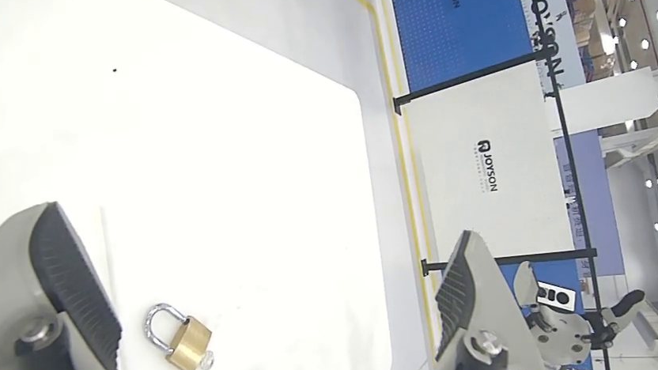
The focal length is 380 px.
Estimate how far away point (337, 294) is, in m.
0.64
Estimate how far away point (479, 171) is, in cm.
292.6
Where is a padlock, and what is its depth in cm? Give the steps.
Location: (189, 351)
Edge pixels: (167, 356), (195, 319)
Size in pixels = sqrt((195 - 167)^2 + (356 - 319)^2) = 46 px
Real size ≈ 4.2 cm
Depth = focal length * real size / size in pixels = 380 * 4.2 / 46 = 34.7 cm
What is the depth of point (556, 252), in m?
2.65
